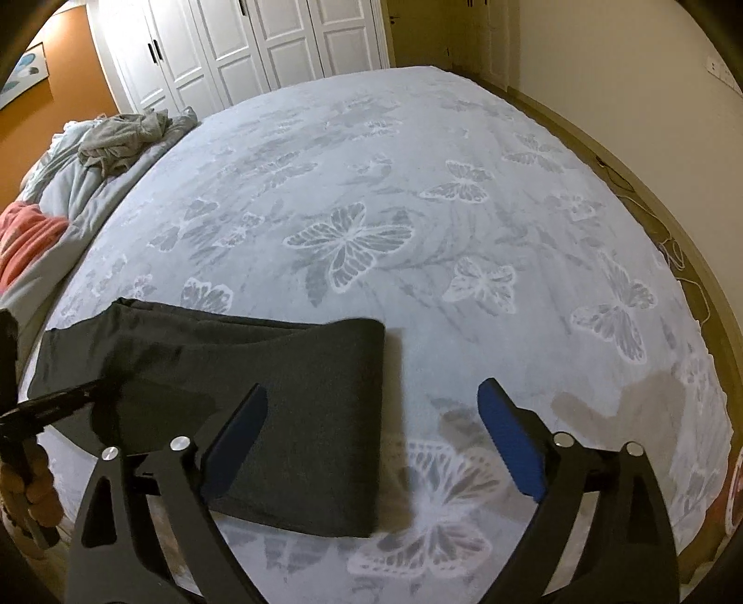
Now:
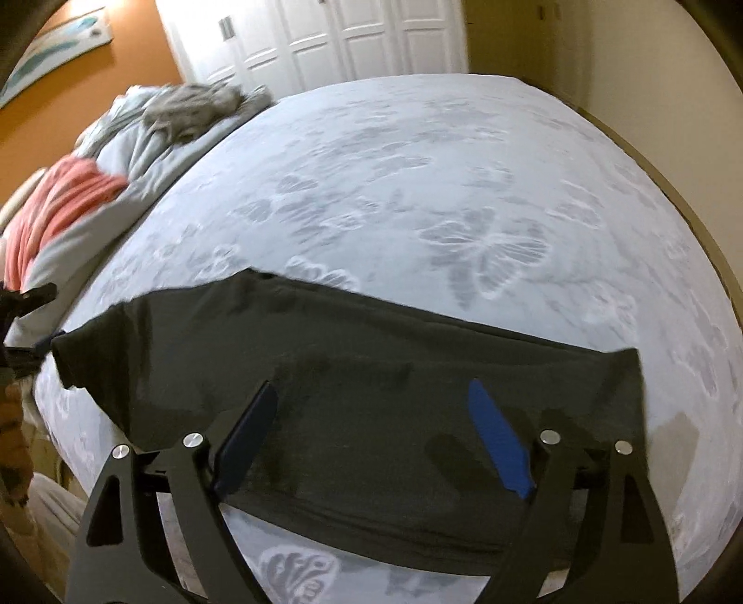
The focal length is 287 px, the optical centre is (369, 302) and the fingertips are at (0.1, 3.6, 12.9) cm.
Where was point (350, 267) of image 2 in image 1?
[228, 282]
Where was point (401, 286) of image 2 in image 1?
[264, 293]
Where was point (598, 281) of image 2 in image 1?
[468, 256]
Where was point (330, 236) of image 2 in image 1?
[218, 255]
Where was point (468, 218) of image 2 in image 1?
[335, 217]
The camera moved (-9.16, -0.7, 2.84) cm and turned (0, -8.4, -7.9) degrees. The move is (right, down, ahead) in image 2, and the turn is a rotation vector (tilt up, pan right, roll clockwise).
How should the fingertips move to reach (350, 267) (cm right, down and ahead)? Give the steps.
Same point in image 1: (228, 282)
Lens distortion: too large to triangulate
Depth by eye: about 29.2 cm
Right of the camera = (x - centre x) * depth / focal length = (350 - 369) * 29.2 / 287 = -1.9 cm
Down from the camera = (y - centre y) * depth / focal length = (267 - 302) * 29.2 / 287 = -3.6 cm
From the fingertips = (right, down, depth) - fingertips = (-1.9, -3.6, 29.2) - (0.1, 3.6, 12.9) = (-2.0, -7.2, 16.3) cm
Between the fingers? no
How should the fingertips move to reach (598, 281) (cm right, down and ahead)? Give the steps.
Same point in image 1: (468, 256)
Lens distortion: too large to triangulate
Depth by eye: about 21.9 cm
Right of the camera: about 23.1 cm
Down from the camera: about -2.2 cm
From the fingertips = (right, down, depth) - fingertips = (23.1, -2.2, 21.9) - (0.1, 3.6, 12.9) = (23.0, -5.8, 9.0) cm
Between the fingers? no
